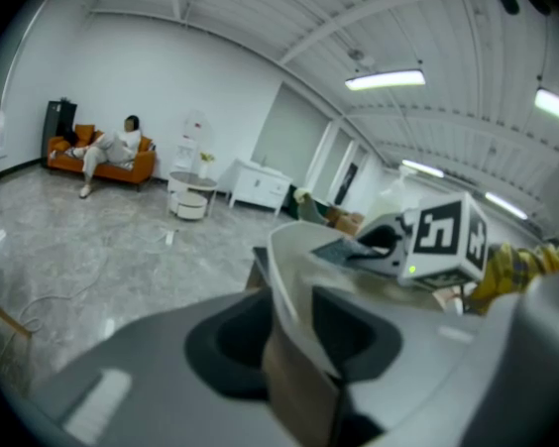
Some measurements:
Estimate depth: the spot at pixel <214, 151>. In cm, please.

224.6 cm.

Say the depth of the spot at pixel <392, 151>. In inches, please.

124.1 in.

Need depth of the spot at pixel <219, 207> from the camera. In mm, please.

2197 mm.

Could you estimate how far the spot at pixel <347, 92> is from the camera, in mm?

2134 mm.

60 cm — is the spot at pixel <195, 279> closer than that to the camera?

Nope.

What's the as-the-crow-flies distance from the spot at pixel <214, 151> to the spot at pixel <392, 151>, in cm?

433.6 cm.

